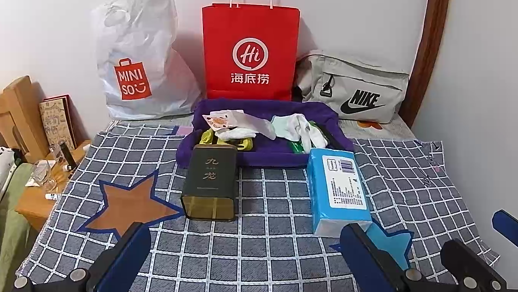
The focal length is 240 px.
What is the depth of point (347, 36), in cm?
59.5
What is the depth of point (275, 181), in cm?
43.4
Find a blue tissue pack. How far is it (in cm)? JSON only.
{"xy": [339, 191], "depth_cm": 34.6}
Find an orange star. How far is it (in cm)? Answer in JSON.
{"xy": [130, 203], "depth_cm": 37.6}
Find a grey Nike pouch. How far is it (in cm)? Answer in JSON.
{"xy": [356, 87], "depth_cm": 55.6}
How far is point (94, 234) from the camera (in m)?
0.319
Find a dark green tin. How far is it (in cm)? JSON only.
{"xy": [211, 183], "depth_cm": 34.4}
